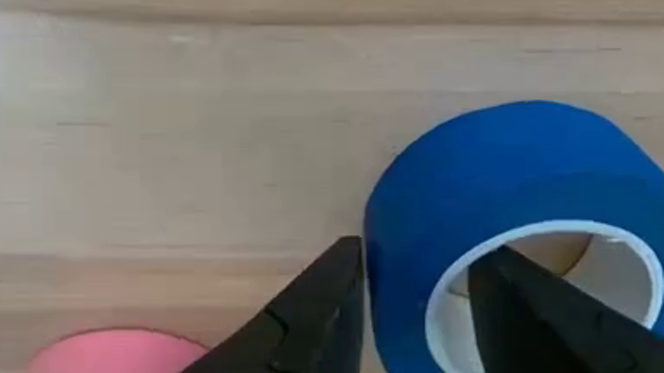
- Select true or false: the pink tape roll at pixel (109, 353) is to the left of the blue tape roll at pixel (525, 169).
(A) false (B) true
- (B)
- For someone standing in front of the camera and facing it, is the pink tape roll at pixel (109, 353) to their right or left?
(A) left (B) right
- (B)
- If the blue tape roll at pixel (525, 169) slid sideways at a constant speed, which way, left or right, would get it out of the photo later?
(A) right (B) left
- (B)
